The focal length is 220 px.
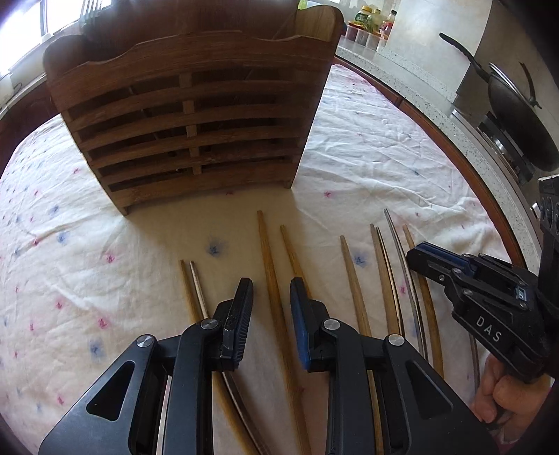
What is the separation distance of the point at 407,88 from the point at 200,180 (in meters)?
0.442

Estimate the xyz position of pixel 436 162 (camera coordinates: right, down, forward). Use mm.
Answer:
(256, -103, 245)

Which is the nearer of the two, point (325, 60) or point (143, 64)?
point (143, 64)

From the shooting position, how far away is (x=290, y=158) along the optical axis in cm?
14.7

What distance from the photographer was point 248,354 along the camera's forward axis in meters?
0.106

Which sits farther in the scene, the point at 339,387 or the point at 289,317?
the point at 289,317

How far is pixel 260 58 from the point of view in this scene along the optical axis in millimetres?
77

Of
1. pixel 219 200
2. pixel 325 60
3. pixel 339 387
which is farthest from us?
pixel 219 200

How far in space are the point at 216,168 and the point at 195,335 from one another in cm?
10.4

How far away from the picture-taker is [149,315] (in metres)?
0.107

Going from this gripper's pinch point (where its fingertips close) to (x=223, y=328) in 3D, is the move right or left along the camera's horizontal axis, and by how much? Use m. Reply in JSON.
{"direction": "left", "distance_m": 0.017}

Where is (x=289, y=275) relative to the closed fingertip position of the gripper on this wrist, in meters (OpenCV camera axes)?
(0.013, -0.006, 0.003)

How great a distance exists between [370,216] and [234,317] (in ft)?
0.457

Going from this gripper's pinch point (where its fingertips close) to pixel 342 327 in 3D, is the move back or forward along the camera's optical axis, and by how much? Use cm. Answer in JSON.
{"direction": "back", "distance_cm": 5.6}

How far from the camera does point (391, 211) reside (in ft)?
0.574

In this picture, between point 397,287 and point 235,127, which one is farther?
point 397,287

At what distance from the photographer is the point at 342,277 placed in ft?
0.450

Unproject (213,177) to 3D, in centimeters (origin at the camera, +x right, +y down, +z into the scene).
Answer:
(-3.8, -3.5, 14.0)

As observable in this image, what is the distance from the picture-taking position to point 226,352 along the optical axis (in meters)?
0.066

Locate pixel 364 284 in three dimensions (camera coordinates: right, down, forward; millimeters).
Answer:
(67, 38, 136)

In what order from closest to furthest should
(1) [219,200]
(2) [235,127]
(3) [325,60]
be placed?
(3) [325,60] < (2) [235,127] < (1) [219,200]

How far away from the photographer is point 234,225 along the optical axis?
14.6cm

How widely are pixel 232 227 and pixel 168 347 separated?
0.302ft

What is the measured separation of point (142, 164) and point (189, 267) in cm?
7.0

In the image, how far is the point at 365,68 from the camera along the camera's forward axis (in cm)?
36.4

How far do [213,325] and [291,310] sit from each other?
0.173 ft

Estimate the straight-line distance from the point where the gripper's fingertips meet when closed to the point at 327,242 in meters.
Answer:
0.052
